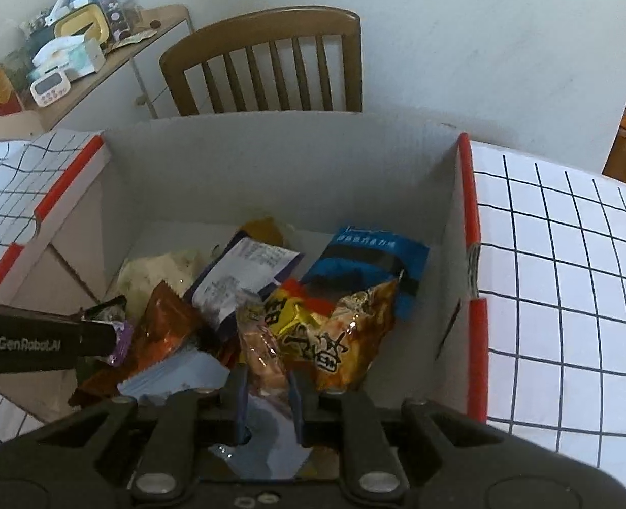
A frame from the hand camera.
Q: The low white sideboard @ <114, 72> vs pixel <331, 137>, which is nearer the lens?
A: Pixel <331, 137>.
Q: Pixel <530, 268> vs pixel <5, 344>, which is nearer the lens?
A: Pixel <5, 344>.
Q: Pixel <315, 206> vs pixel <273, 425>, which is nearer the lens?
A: Pixel <273, 425>.
